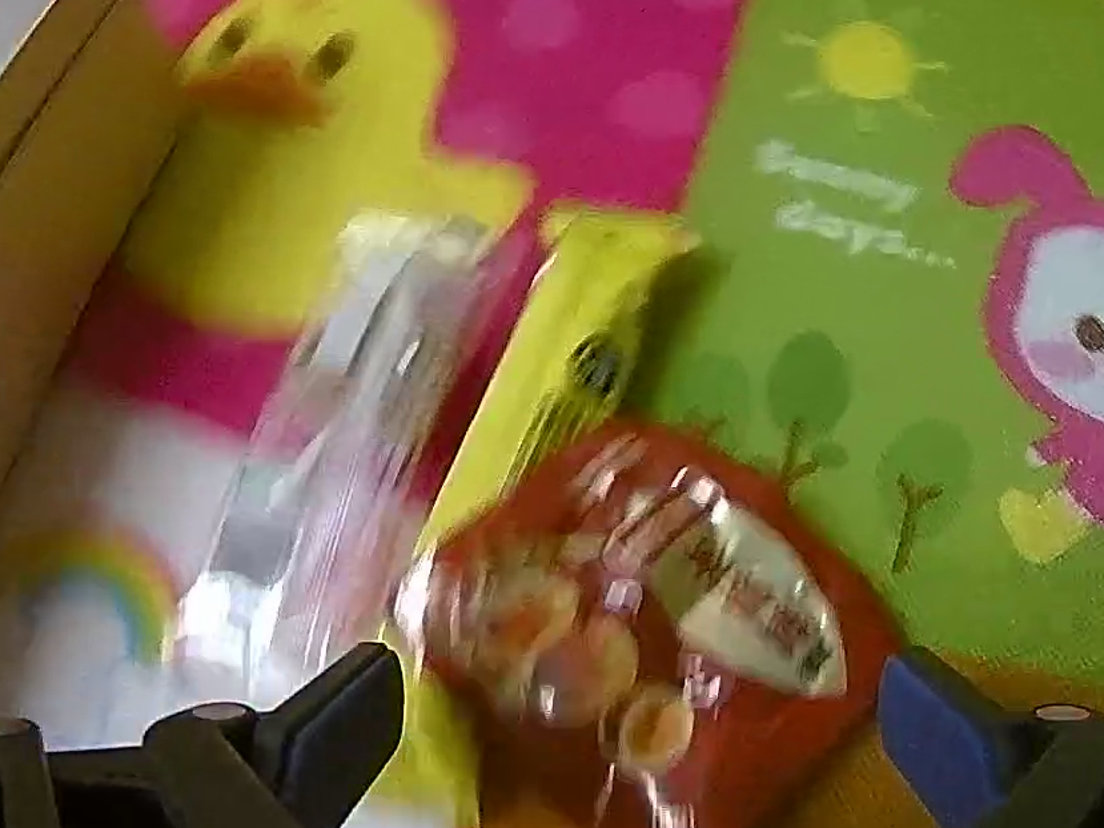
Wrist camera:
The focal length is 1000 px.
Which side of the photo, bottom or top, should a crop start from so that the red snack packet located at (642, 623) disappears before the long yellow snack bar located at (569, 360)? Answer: Bottom
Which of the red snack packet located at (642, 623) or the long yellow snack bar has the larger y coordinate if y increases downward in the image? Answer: The red snack packet
